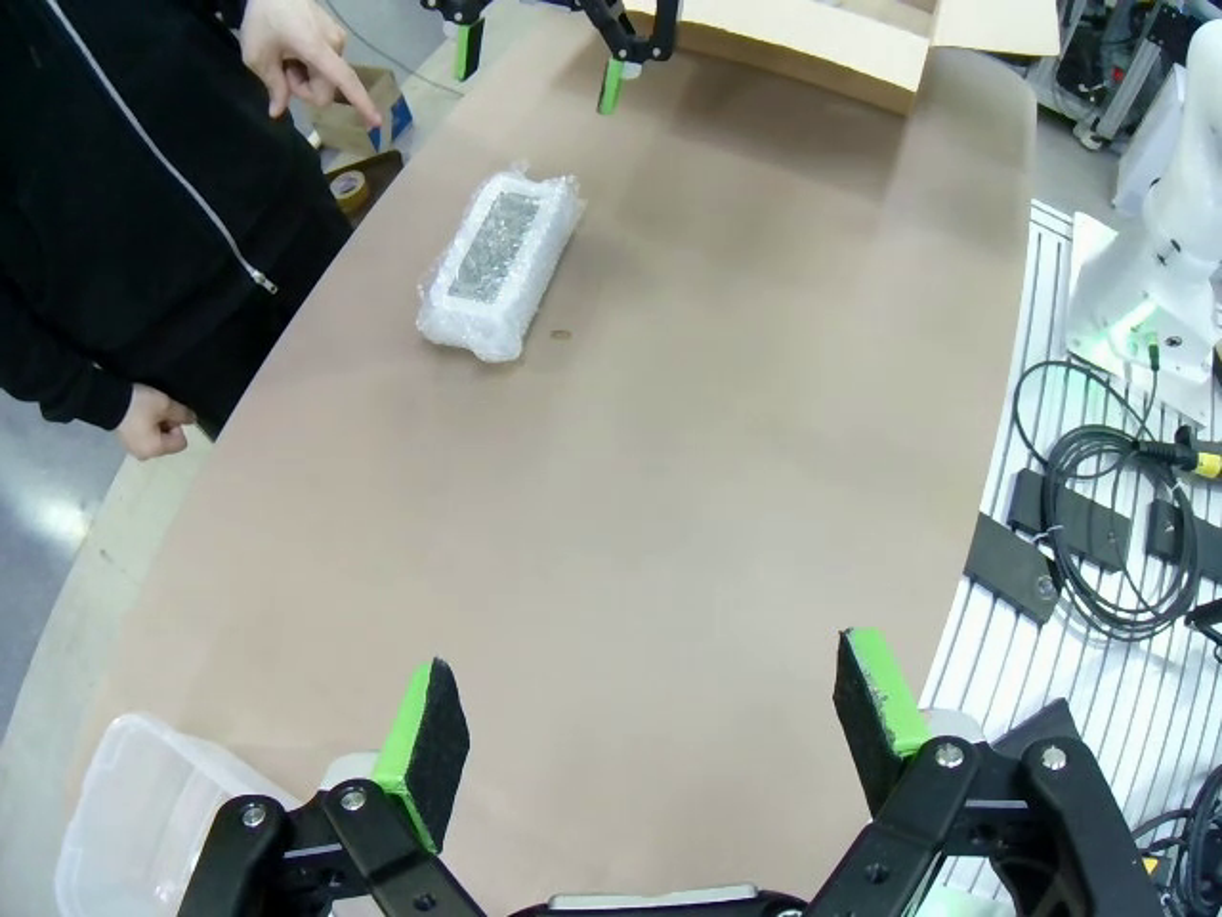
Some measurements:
What gripper opening do I need for the wrapped clock?
Answer:
It measures about 8.7 cm.
